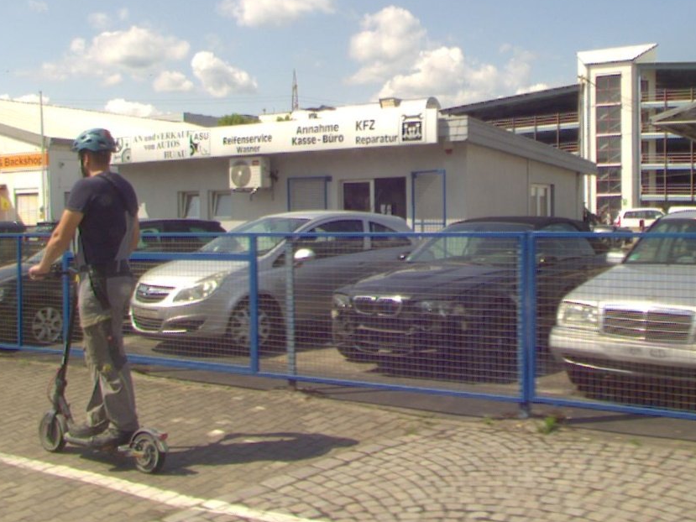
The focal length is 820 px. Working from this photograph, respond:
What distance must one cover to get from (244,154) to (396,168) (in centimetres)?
347

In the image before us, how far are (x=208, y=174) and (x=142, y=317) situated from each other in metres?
14.9

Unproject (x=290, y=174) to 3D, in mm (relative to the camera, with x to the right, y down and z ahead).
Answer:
(-1234, -1844, 18173)

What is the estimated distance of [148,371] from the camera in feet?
16.2

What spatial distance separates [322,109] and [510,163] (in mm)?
5170

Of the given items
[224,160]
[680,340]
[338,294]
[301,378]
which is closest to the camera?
[680,340]

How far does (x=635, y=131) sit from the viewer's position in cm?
7556

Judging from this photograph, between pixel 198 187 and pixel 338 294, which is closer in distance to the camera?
pixel 338 294

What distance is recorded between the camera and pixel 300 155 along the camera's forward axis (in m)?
18.0

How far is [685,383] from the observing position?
5322mm

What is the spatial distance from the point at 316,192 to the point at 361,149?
1.52m

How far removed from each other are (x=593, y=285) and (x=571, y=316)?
0.35 m

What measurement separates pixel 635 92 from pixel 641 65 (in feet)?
8.30

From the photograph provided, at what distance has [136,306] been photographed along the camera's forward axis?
4.85 meters

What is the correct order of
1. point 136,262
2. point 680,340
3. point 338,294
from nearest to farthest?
point 136,262
point 680,340
point 338,294

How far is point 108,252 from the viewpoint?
4.84m

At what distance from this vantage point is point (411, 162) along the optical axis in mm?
16546

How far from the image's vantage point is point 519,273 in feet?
18.3

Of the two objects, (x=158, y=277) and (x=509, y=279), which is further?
(x=509, y=279)

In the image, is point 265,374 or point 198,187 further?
point 198,187

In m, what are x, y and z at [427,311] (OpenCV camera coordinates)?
(0.68, 0.41, 7.02)

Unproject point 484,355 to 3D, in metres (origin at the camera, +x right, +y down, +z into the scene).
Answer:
(1.17, 0.77, 7.02)

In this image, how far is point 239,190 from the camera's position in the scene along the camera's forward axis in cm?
1857
